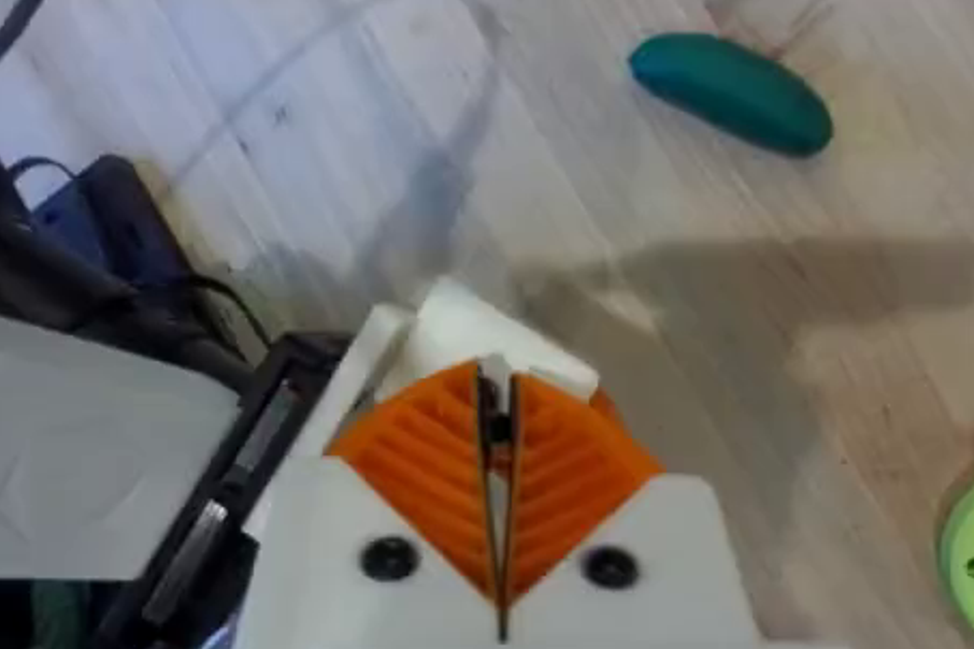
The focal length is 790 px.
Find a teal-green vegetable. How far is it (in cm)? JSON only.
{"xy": [719, 80], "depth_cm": 32.6}
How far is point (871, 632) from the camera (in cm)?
36.2
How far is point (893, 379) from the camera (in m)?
0.351
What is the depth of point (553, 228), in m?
0.377
